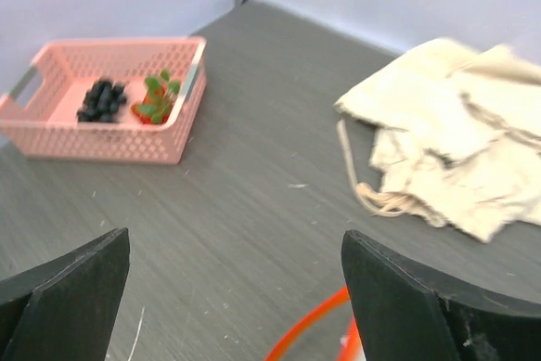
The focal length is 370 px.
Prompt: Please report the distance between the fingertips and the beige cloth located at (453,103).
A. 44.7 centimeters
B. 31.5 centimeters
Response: A.

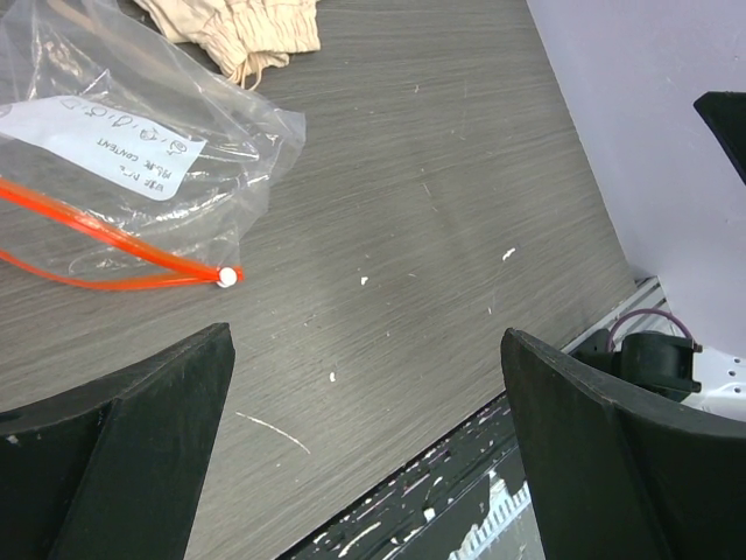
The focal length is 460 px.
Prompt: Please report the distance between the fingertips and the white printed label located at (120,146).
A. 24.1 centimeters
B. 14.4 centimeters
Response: A.

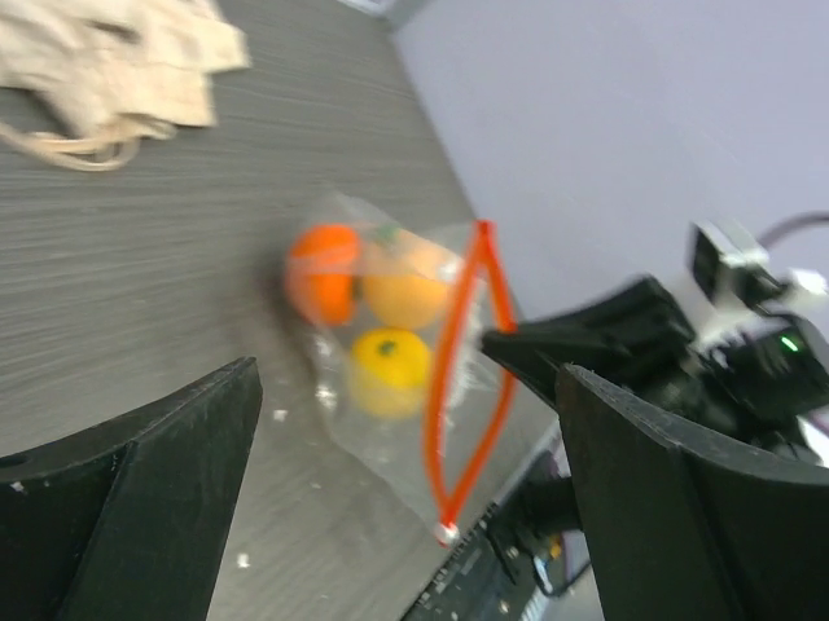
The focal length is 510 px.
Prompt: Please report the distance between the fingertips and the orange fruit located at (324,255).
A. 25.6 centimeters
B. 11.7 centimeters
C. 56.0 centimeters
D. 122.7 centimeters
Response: A.

